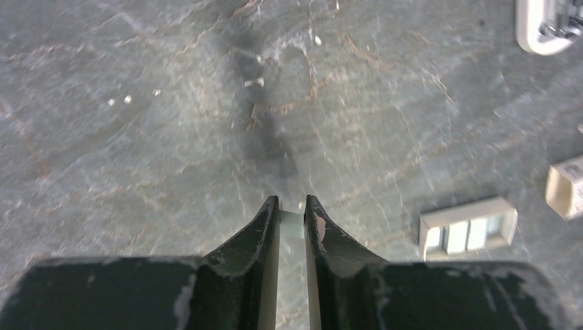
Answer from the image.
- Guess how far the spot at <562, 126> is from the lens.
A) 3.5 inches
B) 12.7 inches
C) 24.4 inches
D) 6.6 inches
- D
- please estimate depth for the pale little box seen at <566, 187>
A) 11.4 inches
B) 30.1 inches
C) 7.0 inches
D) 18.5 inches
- C
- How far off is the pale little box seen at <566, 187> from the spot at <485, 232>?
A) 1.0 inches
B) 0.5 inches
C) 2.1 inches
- C
